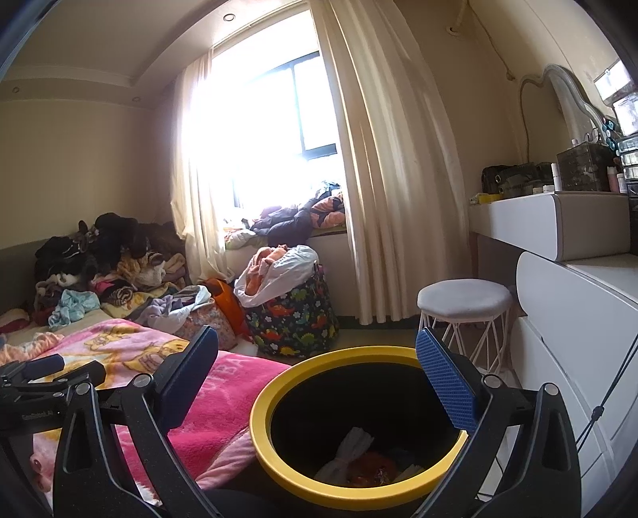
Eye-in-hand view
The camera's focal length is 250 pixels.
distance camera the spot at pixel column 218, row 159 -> 72.3in
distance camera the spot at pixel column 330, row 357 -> 14.1in
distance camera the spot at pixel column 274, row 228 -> 63.5in
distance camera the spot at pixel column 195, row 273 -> 70.6in
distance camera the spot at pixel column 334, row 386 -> 13.5in
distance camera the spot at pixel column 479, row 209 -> 36.0in
